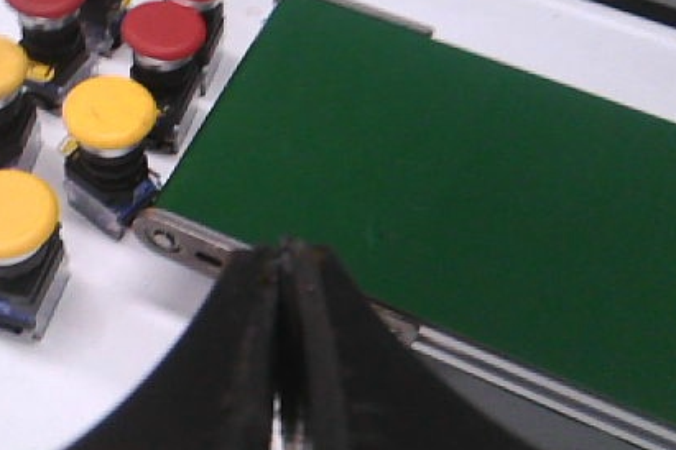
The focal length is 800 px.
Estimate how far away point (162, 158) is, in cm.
41.2
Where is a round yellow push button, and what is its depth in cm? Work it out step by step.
Pixel: (4, 214)
Endpoints: (3, 169), (3, 263)
Apparent size = 263 - 169 = 94 px
True size: about 3.7 cm
Distance from the camera = focal length * true size / apparent size = 800 * 3.7 / 94 = 31.5 cm
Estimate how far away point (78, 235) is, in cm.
37.9
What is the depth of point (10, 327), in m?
0.339
